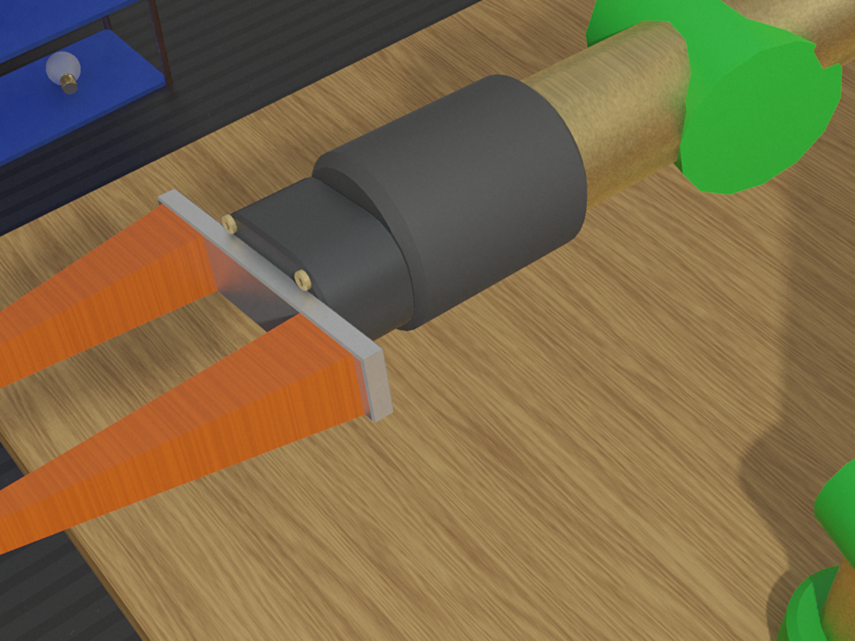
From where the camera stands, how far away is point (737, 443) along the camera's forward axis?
0.69m

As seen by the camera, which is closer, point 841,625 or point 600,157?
point 600,157

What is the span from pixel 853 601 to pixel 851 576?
0.01 metres

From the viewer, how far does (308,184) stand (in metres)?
0.33

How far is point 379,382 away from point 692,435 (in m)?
0.44

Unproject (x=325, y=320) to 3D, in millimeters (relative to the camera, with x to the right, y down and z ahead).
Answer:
(-23, 0, 292)

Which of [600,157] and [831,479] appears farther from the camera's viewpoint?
[831,479]

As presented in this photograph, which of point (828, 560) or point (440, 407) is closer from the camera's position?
point (828, 560)

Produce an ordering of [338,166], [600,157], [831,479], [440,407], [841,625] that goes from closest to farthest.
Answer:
[338,166] < [600,157] < [831,479] < [841,625] < [440,407]

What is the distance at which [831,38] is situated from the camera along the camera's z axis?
1.151ft

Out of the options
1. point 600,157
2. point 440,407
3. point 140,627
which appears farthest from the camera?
point 440,407

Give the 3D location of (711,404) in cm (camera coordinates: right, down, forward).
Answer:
(15.5, 4.6, 70.5)

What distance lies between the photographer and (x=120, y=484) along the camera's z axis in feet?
0.89

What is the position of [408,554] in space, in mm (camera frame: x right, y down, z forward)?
(-9, 117, 646)

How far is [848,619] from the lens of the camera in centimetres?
54.7

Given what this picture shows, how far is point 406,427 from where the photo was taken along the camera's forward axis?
27.53 inches

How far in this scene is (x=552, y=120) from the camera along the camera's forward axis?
330 mm

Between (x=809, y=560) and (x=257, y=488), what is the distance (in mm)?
282

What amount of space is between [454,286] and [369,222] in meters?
0.03

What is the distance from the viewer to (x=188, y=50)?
2.30 meters

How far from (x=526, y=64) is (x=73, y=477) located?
0.69 metres

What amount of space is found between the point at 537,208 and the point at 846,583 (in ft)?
0.96

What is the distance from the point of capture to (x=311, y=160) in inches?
33.37
